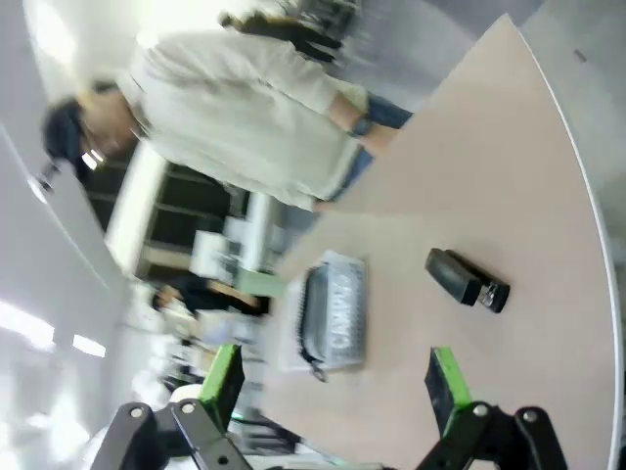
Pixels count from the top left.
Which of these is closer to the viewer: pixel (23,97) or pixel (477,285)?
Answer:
Pixel (477,285)
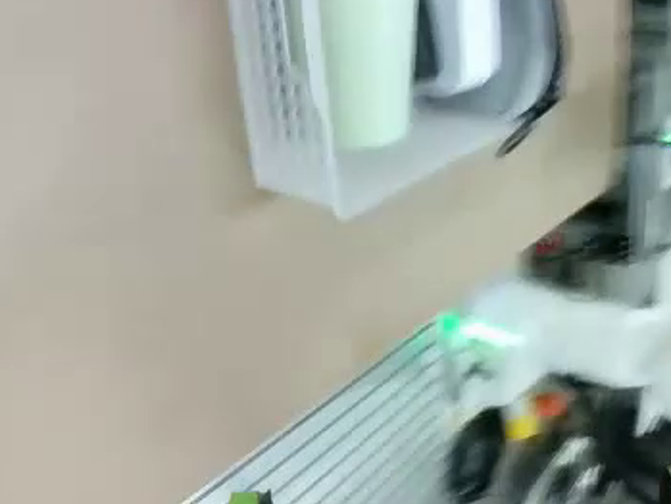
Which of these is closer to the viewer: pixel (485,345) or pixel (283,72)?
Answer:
Pixel (283,72)
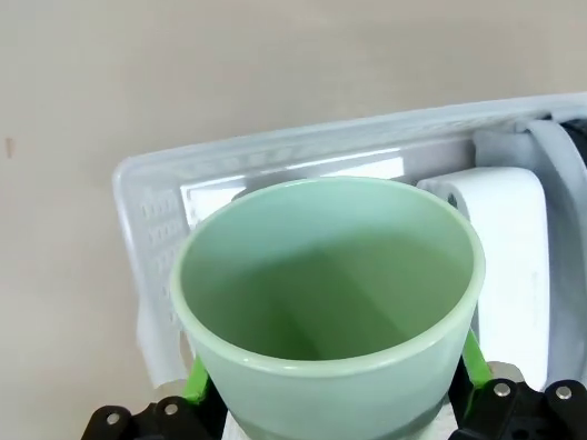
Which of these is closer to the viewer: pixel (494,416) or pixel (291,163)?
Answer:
Pixel (494,416)
